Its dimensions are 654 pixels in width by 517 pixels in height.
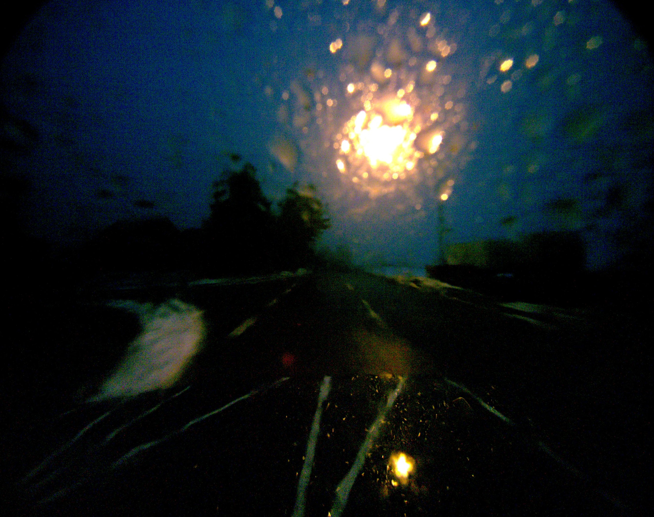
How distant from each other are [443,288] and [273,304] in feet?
27.1

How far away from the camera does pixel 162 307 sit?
828cm

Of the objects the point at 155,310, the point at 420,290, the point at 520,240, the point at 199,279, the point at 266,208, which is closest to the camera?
the point at 155,310

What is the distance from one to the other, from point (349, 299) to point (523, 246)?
39.4ft

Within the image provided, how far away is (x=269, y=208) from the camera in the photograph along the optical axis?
27.3 metres

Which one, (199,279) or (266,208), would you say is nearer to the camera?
(199,279)

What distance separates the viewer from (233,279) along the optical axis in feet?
69.6

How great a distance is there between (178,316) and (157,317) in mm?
811

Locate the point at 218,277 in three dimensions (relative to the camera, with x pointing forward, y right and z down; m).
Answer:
(21.39, -10.26, 1.53)

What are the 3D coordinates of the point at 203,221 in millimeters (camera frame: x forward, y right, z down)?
(26037, -14132, -4509)

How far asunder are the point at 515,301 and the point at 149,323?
15.3 m

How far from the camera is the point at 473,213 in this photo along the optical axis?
1.33 m

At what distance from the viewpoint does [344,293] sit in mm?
10819

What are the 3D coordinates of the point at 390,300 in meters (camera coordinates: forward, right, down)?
(8.65, 2.34, 1.47)

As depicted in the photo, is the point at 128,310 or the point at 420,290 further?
the point at 420,290

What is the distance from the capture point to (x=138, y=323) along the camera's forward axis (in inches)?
259

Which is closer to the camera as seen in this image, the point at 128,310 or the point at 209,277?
the point at 128,310

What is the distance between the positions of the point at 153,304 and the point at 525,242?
780 inches

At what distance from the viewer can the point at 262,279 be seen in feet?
71.4

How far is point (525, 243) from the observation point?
13.5 m

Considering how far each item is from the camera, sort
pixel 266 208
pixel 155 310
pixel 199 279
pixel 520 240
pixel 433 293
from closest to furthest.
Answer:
pixel 155 310, pixel 433 293, pixel 520 240, pixel 199 279, pixel 266 208

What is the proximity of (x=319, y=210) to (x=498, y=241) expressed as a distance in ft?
113

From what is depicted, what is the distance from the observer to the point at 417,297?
9174mm
